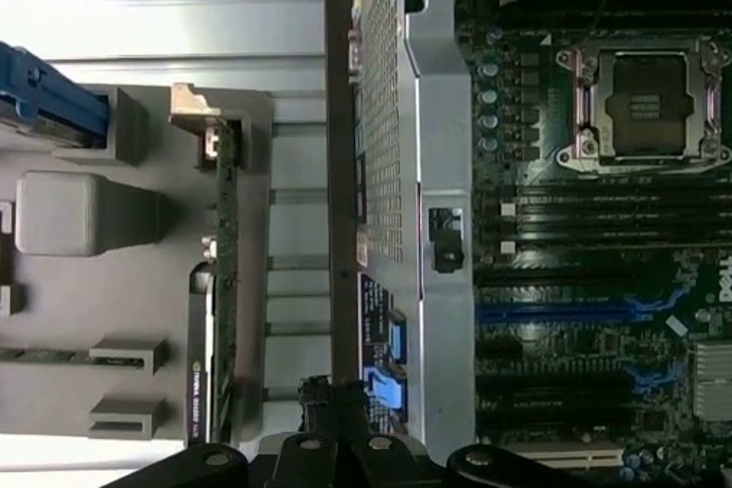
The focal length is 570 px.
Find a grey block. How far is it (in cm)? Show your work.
Location: (74, 214)
Edge pixels: (88, 173), (88, 256)
Span in the image = 256 − 173 = 83 px
True span ≈ 2.8 cm
Distance = focal length × true span ÷ span in the image = 570 × 2.8 ÷ 83 = 19.2 cm
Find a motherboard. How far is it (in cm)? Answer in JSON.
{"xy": [615, 59], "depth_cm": 31.7}
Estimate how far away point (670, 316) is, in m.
0.326
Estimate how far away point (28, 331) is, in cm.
33.3
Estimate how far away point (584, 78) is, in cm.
31.6
